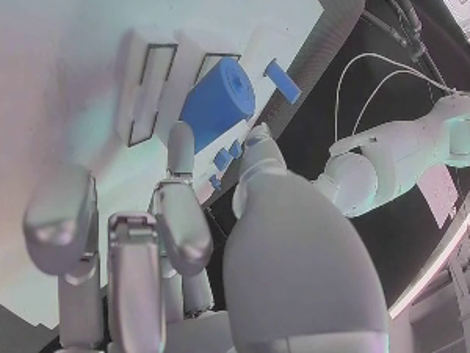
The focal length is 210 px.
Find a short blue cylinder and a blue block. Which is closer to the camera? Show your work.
Short blue cylinder: at (209, 98), depth ≈ 11.4 cm
Blue block: at (274, 72), depth ≈ 21.0 cm
Depths: 11.4 < 21.0
Closer to the camera: short blue cylinder
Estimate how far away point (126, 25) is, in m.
0.08
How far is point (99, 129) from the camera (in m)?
0.11
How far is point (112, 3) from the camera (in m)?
0.07
